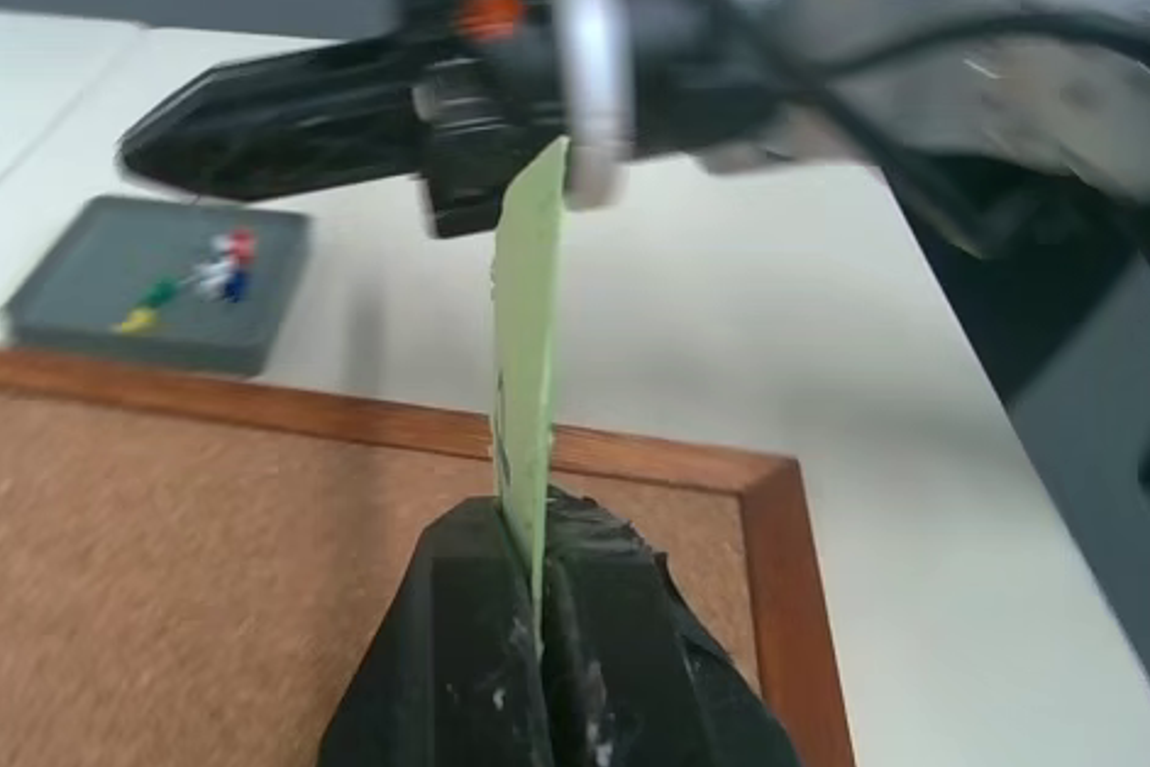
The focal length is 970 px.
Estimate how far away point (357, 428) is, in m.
0.28
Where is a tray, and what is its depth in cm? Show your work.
Position in the image: (94, 304)
Endpoints: (36, 264), (291, 298)
Apparent size = sqrt((291 - 36)^2 + (298 - 264)^2) = 257 px
Physical size: about 9.3 cm
Distance from the camera = focal length * physical size / apparent size = 970 * 9.3 / 257 = 35.1 cm
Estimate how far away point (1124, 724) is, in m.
0.24
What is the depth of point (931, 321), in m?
0.37
